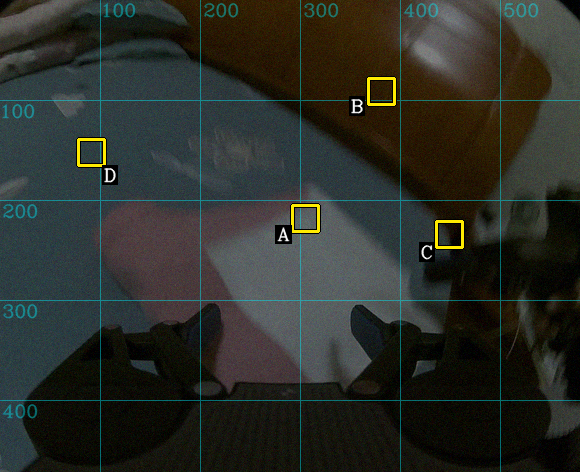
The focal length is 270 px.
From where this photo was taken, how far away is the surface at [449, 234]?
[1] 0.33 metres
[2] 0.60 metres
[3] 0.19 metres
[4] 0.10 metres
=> 2
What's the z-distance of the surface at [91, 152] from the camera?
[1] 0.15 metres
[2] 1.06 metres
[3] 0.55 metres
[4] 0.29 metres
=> 4
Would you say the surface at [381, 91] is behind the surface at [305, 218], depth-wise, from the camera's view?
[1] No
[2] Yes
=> 2
